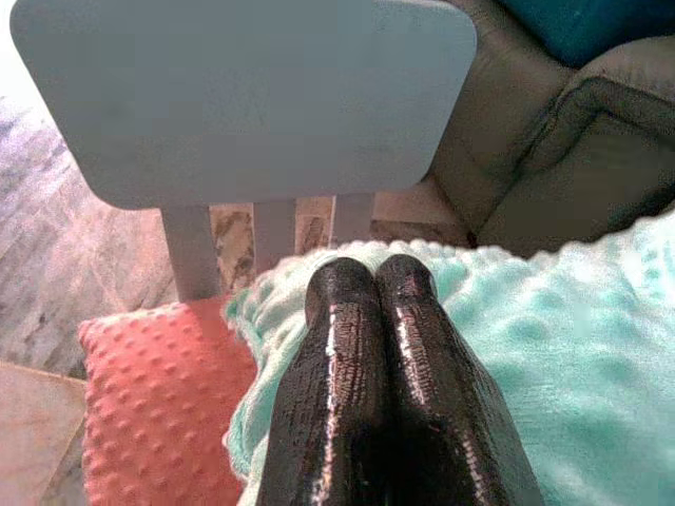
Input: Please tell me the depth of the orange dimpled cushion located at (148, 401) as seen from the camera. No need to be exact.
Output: 40 cm
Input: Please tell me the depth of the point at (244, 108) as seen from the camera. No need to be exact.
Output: 38 cm
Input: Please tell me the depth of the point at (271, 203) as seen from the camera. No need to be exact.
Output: 47 cm
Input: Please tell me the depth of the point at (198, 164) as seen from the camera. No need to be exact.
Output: 40 cm
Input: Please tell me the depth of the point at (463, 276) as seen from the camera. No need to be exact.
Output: 14 cm
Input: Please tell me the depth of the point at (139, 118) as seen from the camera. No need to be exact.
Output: 36 cm
